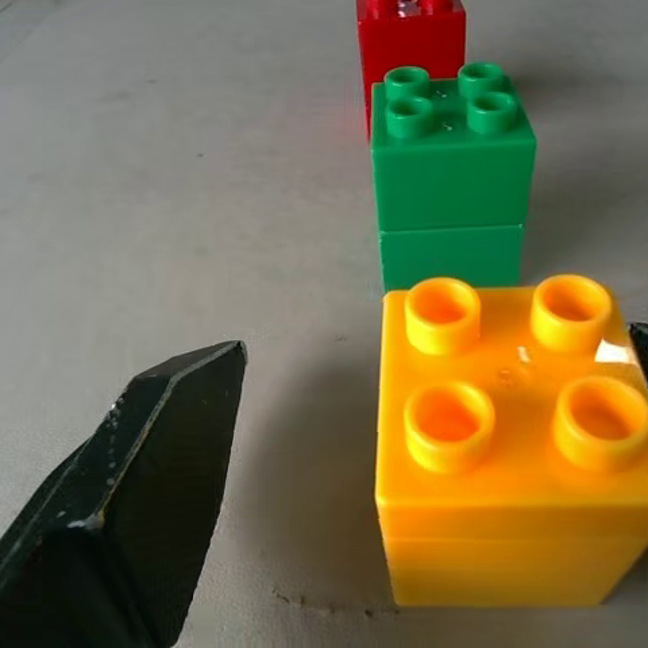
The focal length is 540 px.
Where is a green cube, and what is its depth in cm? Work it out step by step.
Pixel: (455, 145)
Endpoints: (371, 150), (534, 142)
Span in pixels = sqrt((534 - 371)^2 + (150 - 142)^2) = 163 px
True span ≈ 3.1 cm
Depth = focal length * true span / span in pixels = 540 * 3.1 / 163 = 10.3 cm
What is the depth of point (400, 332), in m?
0.080
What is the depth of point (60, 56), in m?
0.244
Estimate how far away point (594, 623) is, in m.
0.080
